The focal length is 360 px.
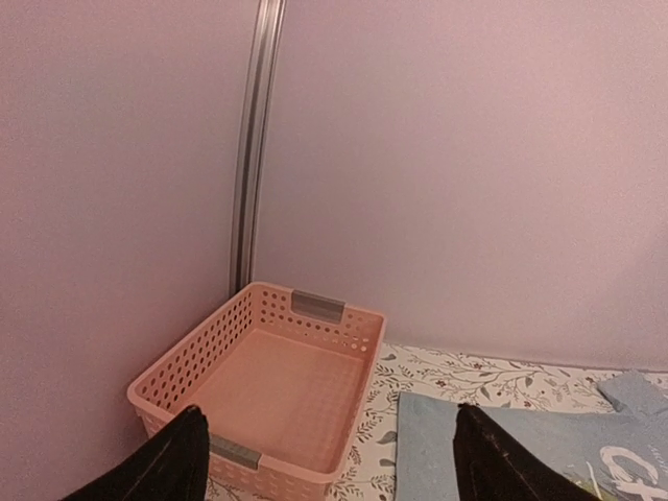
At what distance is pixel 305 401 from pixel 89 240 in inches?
12.40

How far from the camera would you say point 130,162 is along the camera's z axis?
0.850ft

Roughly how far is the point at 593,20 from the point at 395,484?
2.327 feet

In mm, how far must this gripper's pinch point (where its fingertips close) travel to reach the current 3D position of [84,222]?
226

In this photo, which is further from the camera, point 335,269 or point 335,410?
point 335,269

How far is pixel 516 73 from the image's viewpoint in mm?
436

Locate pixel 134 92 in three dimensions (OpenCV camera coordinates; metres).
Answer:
(-0.157, -0.123, 0.237)

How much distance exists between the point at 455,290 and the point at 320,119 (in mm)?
340

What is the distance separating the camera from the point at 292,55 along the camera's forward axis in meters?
0.472

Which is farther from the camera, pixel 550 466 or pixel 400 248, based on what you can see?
pixel 400 248

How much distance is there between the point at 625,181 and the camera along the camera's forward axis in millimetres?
452

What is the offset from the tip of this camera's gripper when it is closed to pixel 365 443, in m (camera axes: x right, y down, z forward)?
(0.040, 0.176, 0.273)

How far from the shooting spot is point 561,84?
42.8 cm

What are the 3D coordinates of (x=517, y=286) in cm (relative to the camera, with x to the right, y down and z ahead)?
(30.9, 6.8, 53.3)

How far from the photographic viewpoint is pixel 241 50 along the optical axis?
41.6cm

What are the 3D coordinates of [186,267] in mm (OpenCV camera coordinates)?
(-173, 26, 402)

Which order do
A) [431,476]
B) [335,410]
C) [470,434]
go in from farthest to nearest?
[335,410]
[431,476]
[470,434]

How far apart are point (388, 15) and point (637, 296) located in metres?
0.666

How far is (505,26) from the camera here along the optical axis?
41.6 centimetres

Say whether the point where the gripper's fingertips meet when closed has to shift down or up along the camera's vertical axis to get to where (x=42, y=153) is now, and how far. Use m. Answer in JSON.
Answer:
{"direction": "up", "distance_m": 0.107}

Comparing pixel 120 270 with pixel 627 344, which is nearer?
pixel 120 270

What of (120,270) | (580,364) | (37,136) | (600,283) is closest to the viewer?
(37,136)

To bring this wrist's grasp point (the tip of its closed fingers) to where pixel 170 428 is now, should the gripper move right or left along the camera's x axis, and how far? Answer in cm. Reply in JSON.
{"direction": "left", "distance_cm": 4.1}

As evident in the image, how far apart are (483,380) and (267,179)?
1.518 feet

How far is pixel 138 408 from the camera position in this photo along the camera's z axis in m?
0.269

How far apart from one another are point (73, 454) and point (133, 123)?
28.0 centimetres

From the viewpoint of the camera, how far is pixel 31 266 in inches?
6.62
